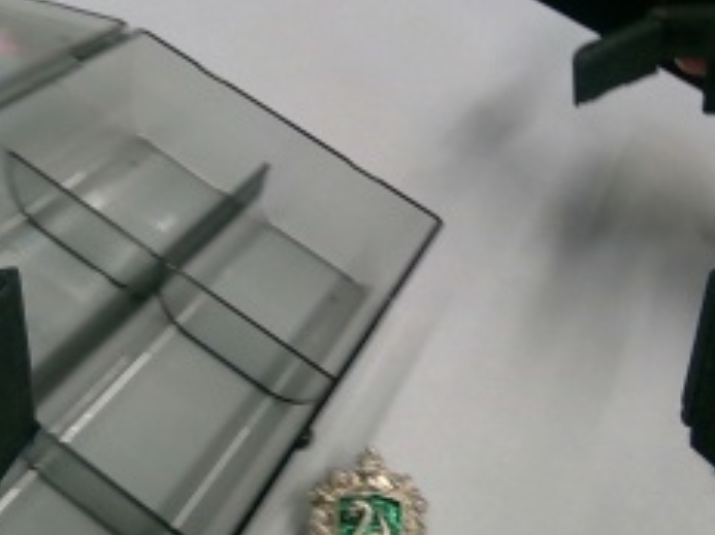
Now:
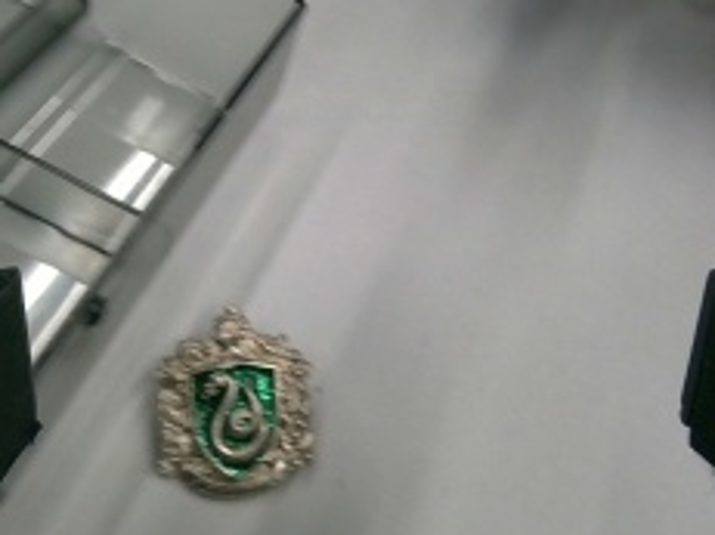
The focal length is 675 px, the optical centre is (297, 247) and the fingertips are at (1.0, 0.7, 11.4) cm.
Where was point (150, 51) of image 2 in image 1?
[304, 233]
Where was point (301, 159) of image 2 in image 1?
[410, 331]
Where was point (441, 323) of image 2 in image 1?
[519, 481]
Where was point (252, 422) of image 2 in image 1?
out of view
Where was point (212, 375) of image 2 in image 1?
[354, 501]
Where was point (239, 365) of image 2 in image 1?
[375, 495]
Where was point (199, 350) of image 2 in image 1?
[345, 479]
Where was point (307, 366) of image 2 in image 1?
[425, 504]
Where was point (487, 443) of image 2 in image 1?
out of view
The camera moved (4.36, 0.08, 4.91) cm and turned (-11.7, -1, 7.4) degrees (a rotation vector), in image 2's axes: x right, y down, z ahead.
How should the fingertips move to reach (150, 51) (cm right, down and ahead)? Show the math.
In image 1: (304, 233)
Lens distortion: small
With the camera's turn undone = (304, 233) rotated by (11.7, 1, -7.4) degrees = (305, 91)
Parallax in x = 305 − 150 = 155 px
Pixels from centre = 305 − 297 = 8 px
Depth = (focal length × move right − pixels from centre × move ahead) / parallax = (675 × 4.36 − 8 × 4.91) / 155 = (2943 − 39.28) / 155 = 2903.72 / 155 = 18.7 cm
Right of the camera = (x − centre x) × depth / focal length = (150 − 297) × 18.7 / 675 = -4.1 cm
Down from the camera = (y − centre y) × depth / focal length = (51 − 247) × 18.7 / 675 = -5.4 cm
From the fingertips = (right, down, depth) − fingertips = (-4.1, -5.4, 18.7) − (1.0, 0.7, 11.4) = (-5.1, -6.1, 7.3) cm
Between the fingers? no
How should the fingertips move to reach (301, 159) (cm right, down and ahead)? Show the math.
In image 1: (410, 331)
Lens distortion: small
With the camera's turn undone = (410, 331) rotated by (11.7, 1, -7.4) degrees = (423, 177)
Parallax in x = 423 − 301 = 122 px
Pixels from centre = 423 − 297 = 126 px
Depth = (focal length × move right − pixels from centre × move ahead) / parallax = (675 × 4.36 − 126 × 4.91) / 122 = (2943 − 618.66) / 122 = 2324.34 / 122 = 19.1 cm
Right of the camera = (x − centre x) × depth / focal length = (301 − 297) × 19.1 / 675 = 0.1 cm
Down from the camera = (y − centre y) × depth / focal length = (159 − 247) × 19.1 / 675 = -2.5 cm
From the fingertips = (right, down, depth) − fingertips = (0.1, -2.5, 19.1) − (1.0, 0.7, 11.4) = (-0.9, -3.2, 7.7) cm
Between the fingers? no
